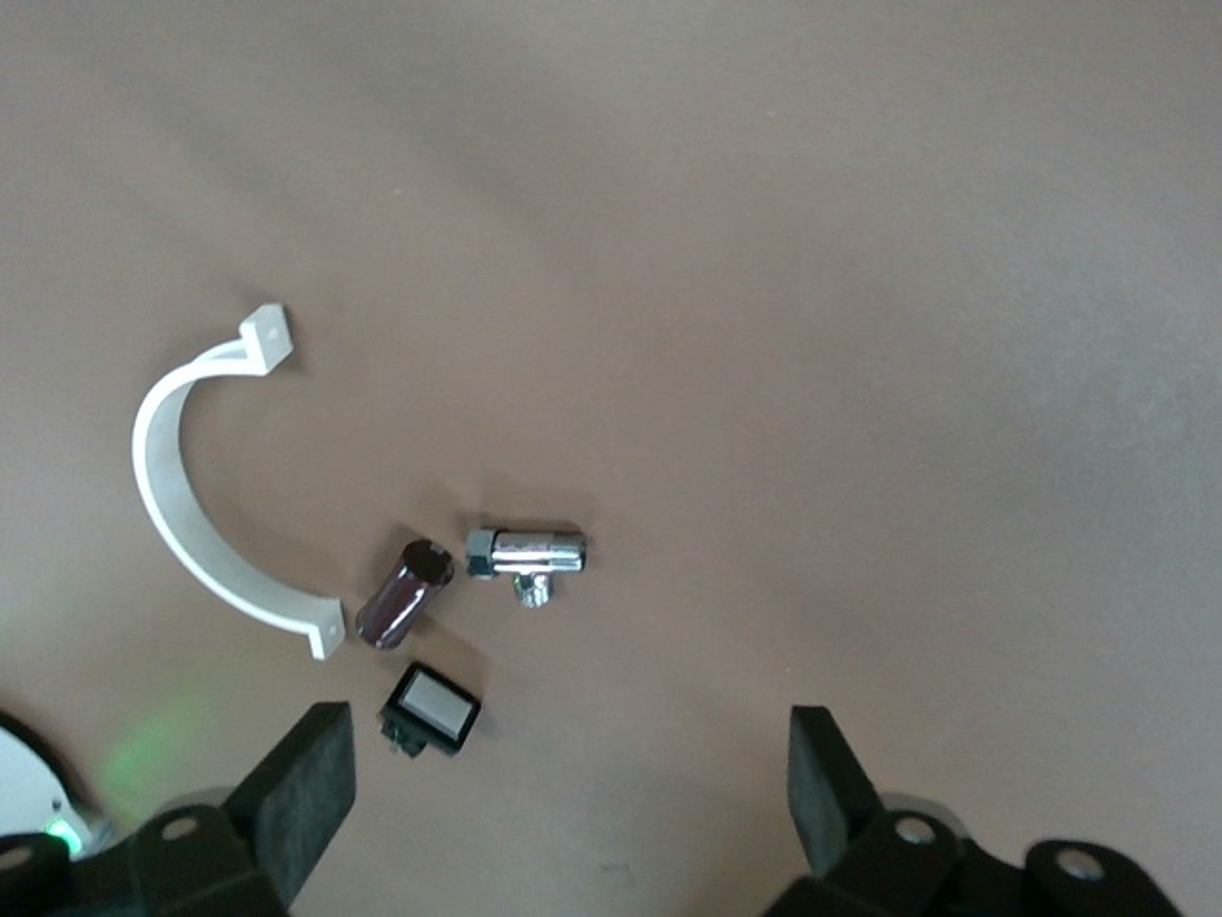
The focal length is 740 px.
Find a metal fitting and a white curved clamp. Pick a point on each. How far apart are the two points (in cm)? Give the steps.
Metal fitting: at (531, 554), depth ≈ 36.4 cm
White curved clamp: at (273, 602), depth ≈ 41.5 cm
Offset across the image ≈ 15.5 cm
Depth offset = 41.5 - 36.4 = 5.1 cm
Distance = sqrt(offset across the image^2 + depth offset^2) = sqrt(15.5^2 + 5.1^2) = 16.3 cm
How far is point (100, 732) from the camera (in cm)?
53.1
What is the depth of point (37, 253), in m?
0.354
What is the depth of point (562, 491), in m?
0.364
